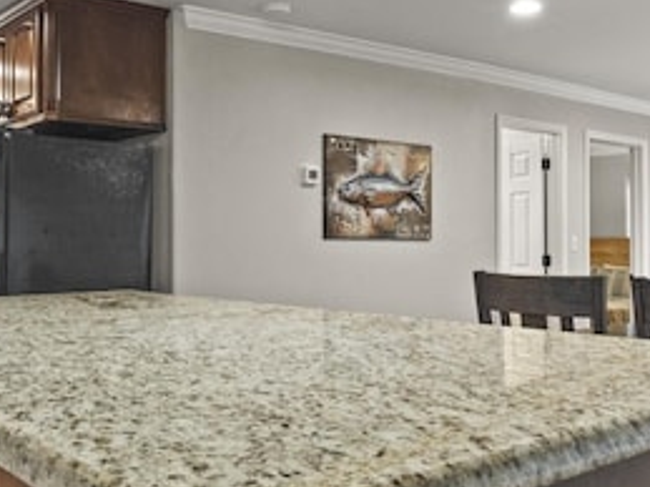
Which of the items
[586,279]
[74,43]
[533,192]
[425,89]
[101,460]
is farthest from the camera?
[533,192]

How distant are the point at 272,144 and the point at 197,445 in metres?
3.75

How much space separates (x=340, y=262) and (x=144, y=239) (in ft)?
3.77

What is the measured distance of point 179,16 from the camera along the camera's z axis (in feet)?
13.0

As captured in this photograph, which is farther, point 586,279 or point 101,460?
point 586,279

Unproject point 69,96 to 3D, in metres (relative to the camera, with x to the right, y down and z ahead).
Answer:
(-1.12, -0.64, 3.66)

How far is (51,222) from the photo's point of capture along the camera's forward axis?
378 cm

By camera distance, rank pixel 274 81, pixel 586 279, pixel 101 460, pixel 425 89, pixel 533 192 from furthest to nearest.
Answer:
1. pixel 533 192
2. pixel 425 89
3. pixel 274 81
4. pixel 586 279
5. pixel 101 460

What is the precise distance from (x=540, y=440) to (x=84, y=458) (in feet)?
1.16

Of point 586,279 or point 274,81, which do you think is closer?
point 586,279

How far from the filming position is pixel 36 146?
3739 mm

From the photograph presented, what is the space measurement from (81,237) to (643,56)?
3.48 metres

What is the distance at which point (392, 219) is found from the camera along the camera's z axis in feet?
16.2

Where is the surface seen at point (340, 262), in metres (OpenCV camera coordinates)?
(0.08, 0.10, 4.67)

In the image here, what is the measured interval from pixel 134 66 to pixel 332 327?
2628 millimetres

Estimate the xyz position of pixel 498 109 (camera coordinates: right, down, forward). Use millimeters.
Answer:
(1130, -886, 5613)

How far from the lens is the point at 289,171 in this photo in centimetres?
442

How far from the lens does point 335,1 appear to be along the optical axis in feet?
12.8

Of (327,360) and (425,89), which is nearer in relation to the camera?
(327,360)

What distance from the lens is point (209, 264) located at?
4.12 m

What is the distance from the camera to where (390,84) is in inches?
195

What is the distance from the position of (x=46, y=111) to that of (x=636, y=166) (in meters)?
5.01

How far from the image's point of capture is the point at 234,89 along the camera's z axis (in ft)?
13.8
